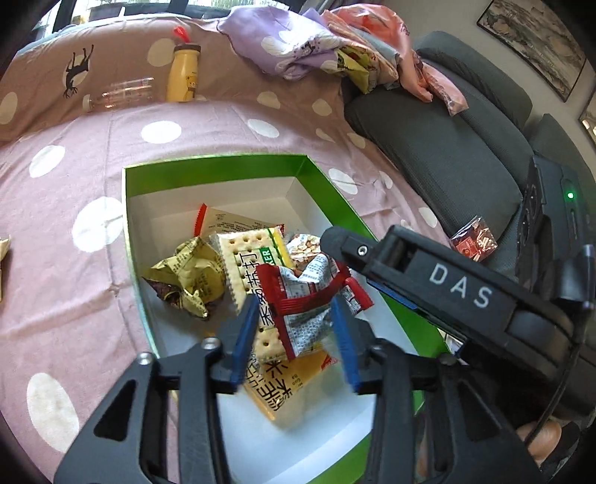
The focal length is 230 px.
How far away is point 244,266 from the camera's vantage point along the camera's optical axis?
6.46 inches

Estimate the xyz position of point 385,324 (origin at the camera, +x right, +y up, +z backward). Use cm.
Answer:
(9.0, -8.4, -21.5)

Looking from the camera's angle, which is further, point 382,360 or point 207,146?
point 207,146

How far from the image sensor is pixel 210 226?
0.219 meters

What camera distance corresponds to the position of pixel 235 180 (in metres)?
0.229

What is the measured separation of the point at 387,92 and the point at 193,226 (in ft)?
2.512

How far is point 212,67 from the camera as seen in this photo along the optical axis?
1.219ft

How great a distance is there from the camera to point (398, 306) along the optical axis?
20.3 centimetres

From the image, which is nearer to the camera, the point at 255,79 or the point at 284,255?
the point at 284,255

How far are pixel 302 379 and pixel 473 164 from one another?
74.2 cm

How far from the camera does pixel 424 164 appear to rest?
578mm

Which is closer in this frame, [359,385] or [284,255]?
[359,385]

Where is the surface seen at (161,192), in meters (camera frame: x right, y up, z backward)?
(-0.128, 0.048, -0.182)

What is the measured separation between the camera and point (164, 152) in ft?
0.846

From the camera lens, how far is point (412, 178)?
60.7 cm

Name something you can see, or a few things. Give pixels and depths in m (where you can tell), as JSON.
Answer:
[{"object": "cracker packet", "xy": [250, 268], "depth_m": 0.164}, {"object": "clear bottle", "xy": [119, 95]}, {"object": "grey sofa cushion", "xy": [447, 156], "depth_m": 0.549}, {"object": "yellow packet", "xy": [283, 387], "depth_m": 0.135}, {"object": "small red snack packet", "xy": [473, 240], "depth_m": 0.472}, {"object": "yellow bottle", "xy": [183, 71], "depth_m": 0.323}]

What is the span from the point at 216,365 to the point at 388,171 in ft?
2.136

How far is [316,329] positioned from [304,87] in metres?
0.658
